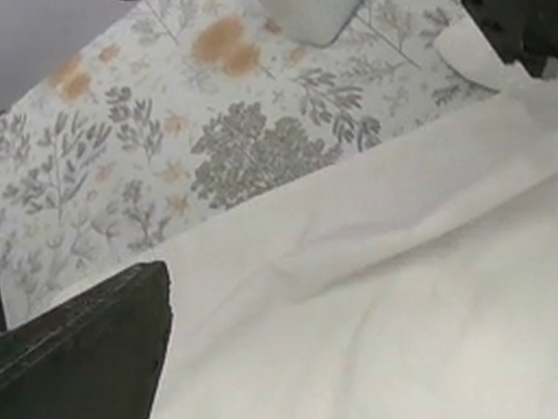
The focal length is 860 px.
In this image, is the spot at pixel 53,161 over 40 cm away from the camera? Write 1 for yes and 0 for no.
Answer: 1
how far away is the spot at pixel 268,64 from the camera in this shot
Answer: Approx. 60.5 cm
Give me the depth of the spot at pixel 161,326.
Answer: Approx. 15.1 cm
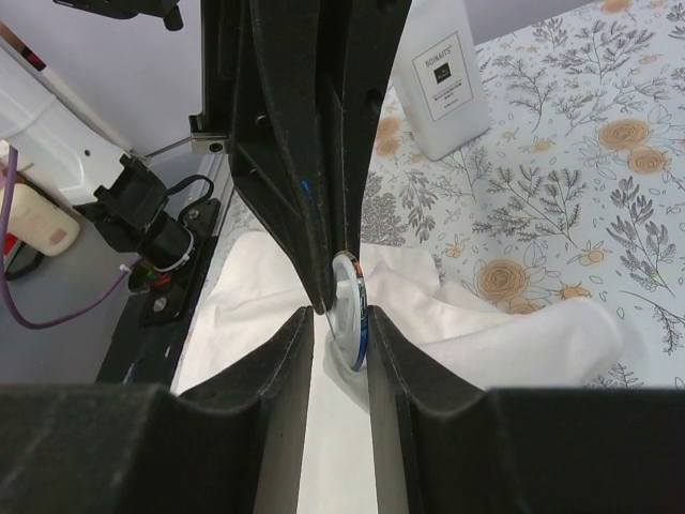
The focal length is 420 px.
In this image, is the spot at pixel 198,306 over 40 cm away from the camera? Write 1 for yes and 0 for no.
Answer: 1
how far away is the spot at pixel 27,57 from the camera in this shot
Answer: Approx. 68.5 cm
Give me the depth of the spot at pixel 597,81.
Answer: Approx. 42.6 cm
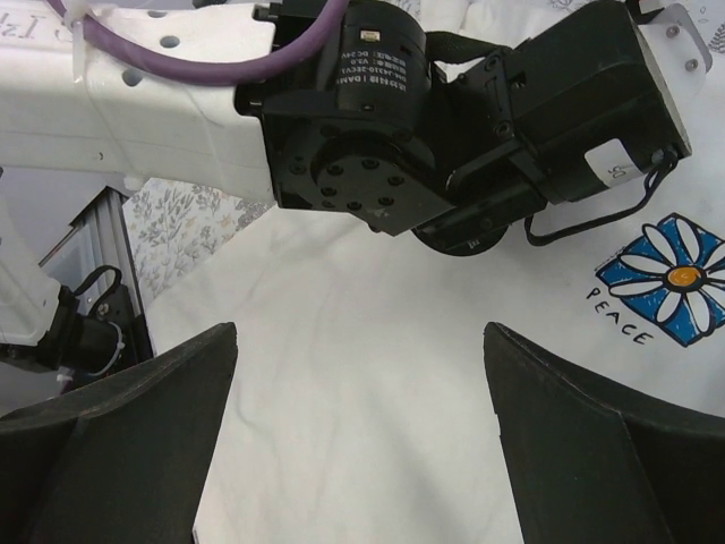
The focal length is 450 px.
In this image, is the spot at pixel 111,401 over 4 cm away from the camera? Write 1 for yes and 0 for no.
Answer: 1
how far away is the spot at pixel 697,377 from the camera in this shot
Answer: Approx. 25.8 cm
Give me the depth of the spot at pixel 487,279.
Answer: Approx. 35.0 cm
